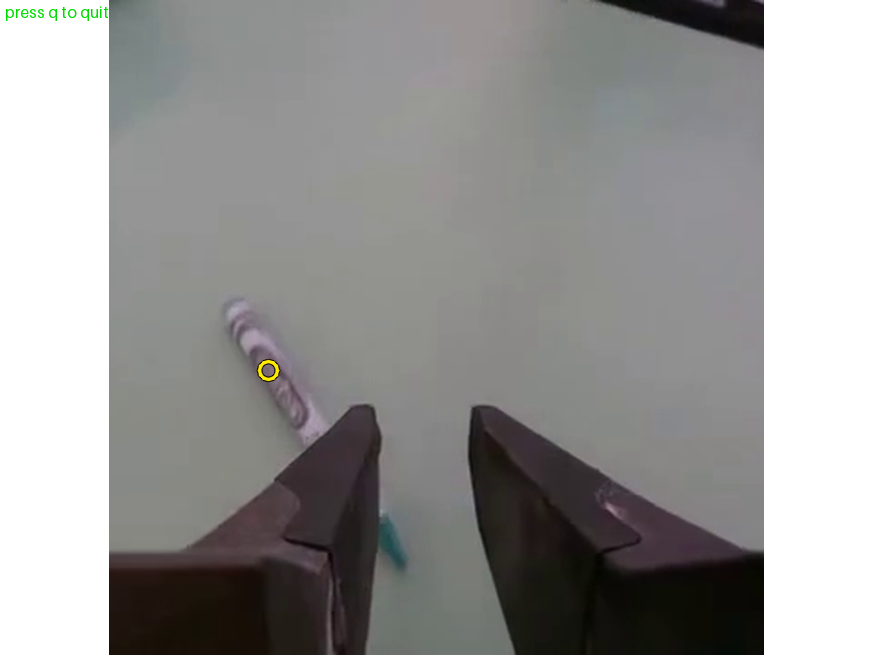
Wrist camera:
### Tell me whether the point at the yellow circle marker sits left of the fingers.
yes

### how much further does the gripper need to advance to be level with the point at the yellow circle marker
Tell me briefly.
70 millimeters ahead.

